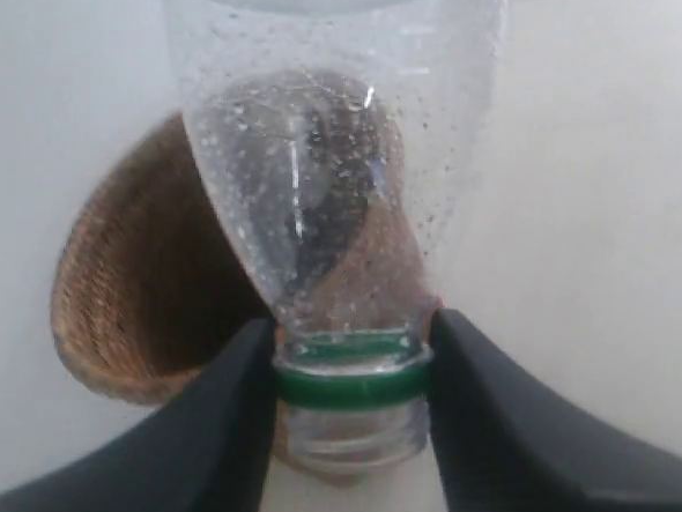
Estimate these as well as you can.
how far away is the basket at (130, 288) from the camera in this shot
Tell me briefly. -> Roughly 45.7 centimeters.
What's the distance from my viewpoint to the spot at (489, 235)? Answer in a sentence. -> The spot at (489, 235) sits about 55.5 centimeters away.
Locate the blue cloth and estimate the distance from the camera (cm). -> I can't answer that: there isn't a blue cloth in the photo.
